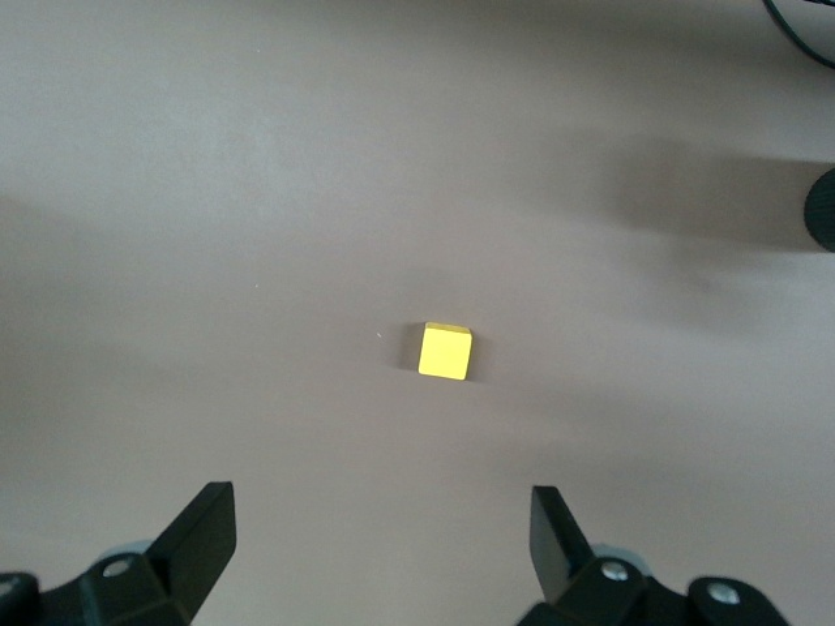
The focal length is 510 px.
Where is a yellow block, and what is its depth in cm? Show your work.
Location: (445, 352)
Endpoints: (442, 376), (449, 325)
Size in pixels = √((449 - 442)² + (376 - 325)²) = 51 px
True size ≈ 5.4 cm
Depth = focal length · true size / size in pixels = 510 · 5.4 / 51 = 54.0 cm
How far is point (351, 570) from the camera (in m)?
0.611
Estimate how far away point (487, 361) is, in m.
0.573
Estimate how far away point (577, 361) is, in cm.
56.9
